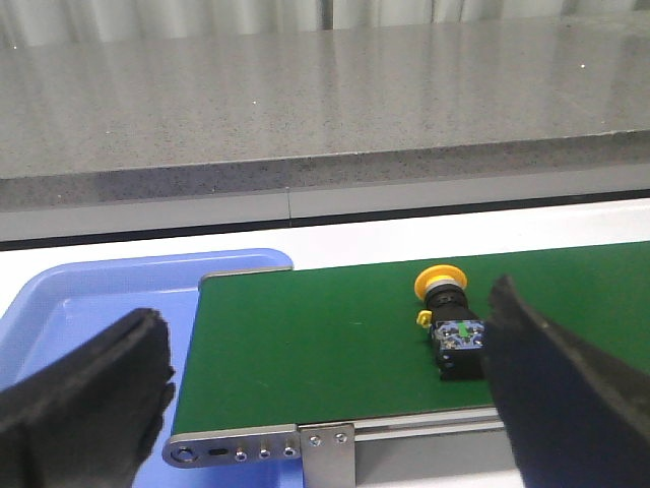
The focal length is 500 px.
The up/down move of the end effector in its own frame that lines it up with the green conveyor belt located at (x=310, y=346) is 0.13 metres down.
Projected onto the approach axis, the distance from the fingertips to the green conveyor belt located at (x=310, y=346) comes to 0.20 metres.
